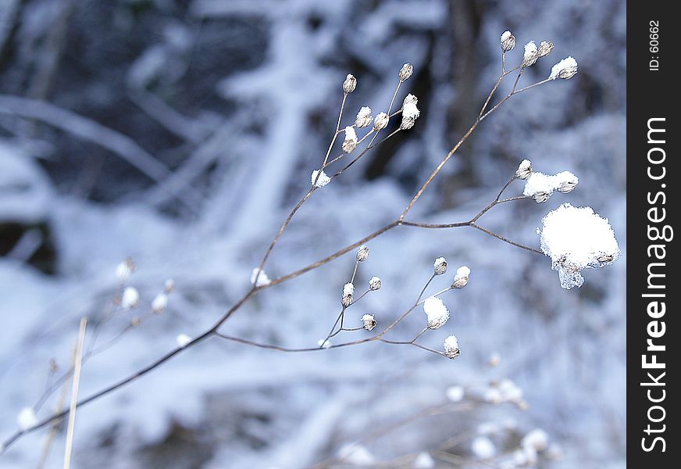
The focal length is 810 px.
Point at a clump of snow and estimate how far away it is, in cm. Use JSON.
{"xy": [577, 242], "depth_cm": 22.8}
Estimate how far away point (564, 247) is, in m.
0.228
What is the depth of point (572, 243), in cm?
22.7
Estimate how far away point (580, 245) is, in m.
0.228
